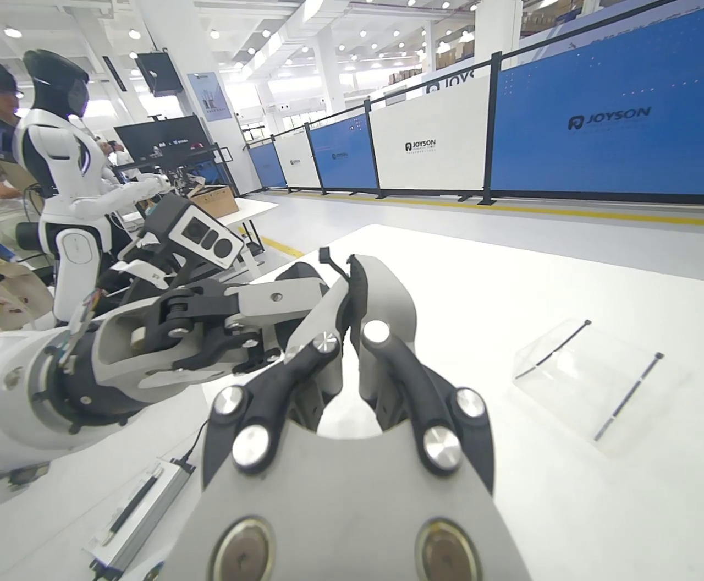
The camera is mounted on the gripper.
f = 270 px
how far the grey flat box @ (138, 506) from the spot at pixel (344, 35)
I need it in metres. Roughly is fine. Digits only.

6.6

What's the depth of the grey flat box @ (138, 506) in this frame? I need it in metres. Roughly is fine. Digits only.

0.8

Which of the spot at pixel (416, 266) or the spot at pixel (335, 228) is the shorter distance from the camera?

spot at pixel (416, 266)

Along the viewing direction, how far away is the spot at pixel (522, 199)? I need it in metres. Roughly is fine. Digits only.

2.2

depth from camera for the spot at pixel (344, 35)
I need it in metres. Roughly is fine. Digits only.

4.6

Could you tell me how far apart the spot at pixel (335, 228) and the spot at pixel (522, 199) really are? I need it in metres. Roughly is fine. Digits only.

1.8

